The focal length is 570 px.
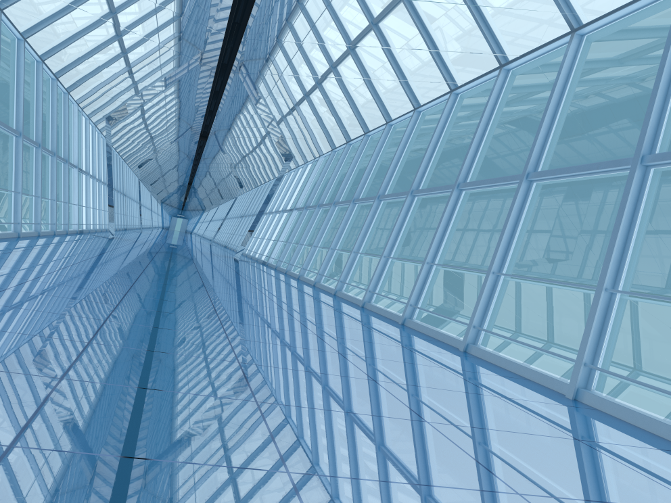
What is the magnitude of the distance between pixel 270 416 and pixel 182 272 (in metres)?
8.98

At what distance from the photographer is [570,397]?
548cm

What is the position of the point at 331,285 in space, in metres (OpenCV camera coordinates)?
(-0.18, 1.47, 28.70)

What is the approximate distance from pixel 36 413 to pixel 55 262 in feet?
23.3

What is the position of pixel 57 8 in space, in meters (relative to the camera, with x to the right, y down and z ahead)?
(-5.03, -4.21, 9.53)

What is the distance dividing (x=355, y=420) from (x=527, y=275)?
122ft

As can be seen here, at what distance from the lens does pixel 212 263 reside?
17.1 m

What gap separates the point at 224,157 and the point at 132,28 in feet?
45.6

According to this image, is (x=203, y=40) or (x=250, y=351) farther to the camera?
(x=203, y=40)

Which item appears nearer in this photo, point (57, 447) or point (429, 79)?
point (57, 447)

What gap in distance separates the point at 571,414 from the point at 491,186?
4.36 meters

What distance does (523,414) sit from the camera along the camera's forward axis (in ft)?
14.7

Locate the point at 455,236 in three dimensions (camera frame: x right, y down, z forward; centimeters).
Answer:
(681, -89, 3378)

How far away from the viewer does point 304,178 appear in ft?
77.4

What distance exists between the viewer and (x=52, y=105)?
16.9 metres

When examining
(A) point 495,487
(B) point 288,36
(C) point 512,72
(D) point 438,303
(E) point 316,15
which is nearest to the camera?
(A) point 495,487

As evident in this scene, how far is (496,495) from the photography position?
2.79 metres

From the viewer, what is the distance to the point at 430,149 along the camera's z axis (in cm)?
1155

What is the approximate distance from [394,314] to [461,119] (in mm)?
29502

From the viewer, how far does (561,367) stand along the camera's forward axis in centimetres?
4112

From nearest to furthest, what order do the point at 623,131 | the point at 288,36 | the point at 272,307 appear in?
the point at 288,36, the point at 272,307, the point at 623,131

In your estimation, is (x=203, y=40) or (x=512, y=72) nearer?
(x=203, y=40)

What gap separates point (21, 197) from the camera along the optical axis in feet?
43.6
